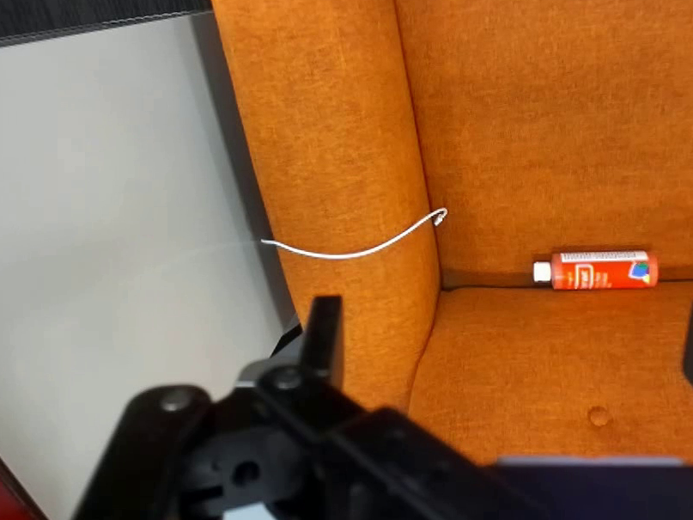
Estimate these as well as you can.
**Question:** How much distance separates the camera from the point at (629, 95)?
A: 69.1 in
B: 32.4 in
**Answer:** B: 32.4 in

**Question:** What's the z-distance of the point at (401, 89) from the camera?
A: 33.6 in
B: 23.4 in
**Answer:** A: 33.6 in

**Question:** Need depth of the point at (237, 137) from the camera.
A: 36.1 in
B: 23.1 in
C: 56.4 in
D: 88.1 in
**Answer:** A: 36.1 in

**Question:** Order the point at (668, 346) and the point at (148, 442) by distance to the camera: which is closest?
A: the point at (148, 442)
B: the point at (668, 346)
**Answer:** A: the point at (148, 442)

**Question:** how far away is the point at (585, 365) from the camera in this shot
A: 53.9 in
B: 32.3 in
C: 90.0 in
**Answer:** B: 32.3 in

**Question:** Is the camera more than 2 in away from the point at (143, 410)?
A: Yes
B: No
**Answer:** A: Yes

